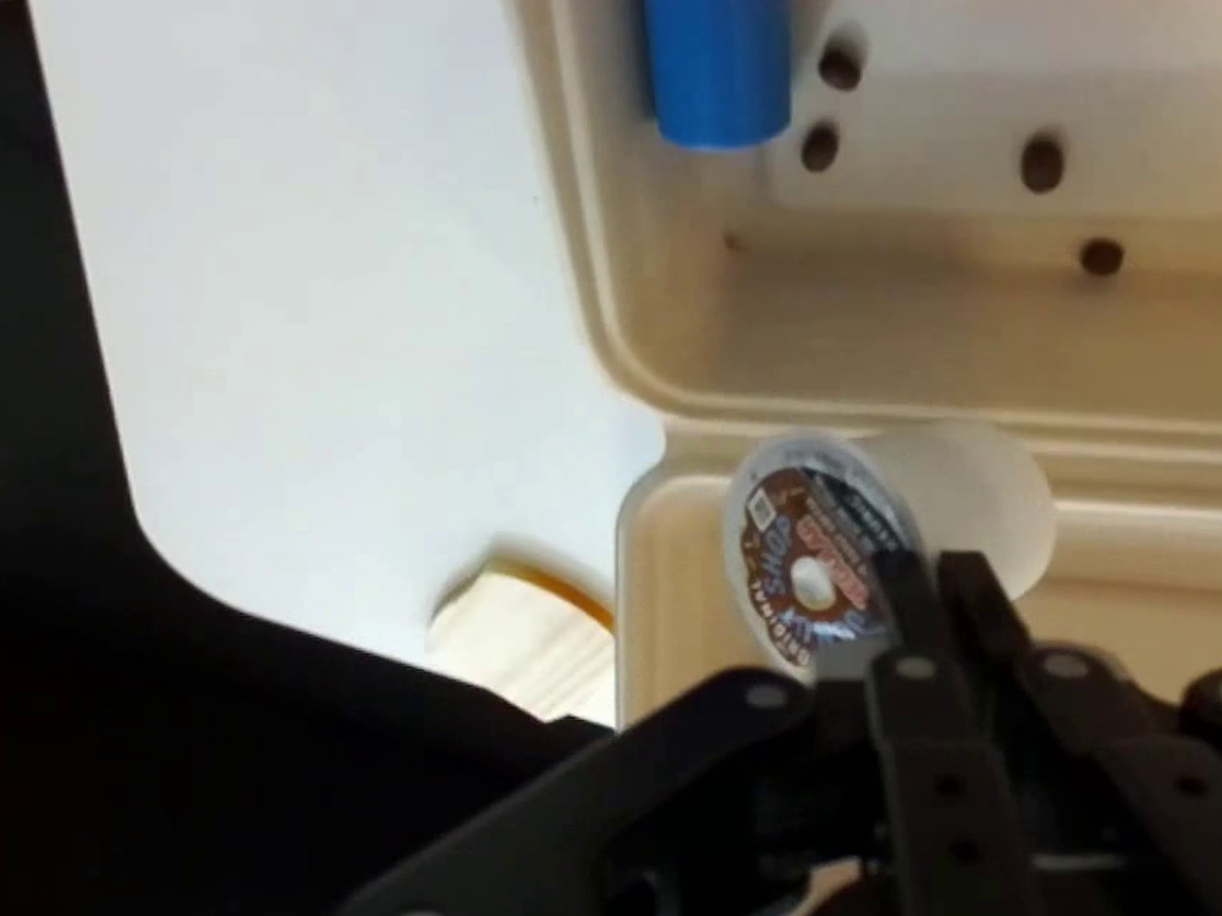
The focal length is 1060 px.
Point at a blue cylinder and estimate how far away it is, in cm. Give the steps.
Location: (746, 74)
Edges: (649, 75), (789, 75)
Span in the image = 789 − 649 = 140 px
Physical span ≈ 3.0 cm
Distance = focal length × physical span ÷ span in the image = 1060 × 3.0 ÷ 140 = 22.7 cm
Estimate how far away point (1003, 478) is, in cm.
17.3
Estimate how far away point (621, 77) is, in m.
0.233
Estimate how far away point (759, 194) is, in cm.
25.7
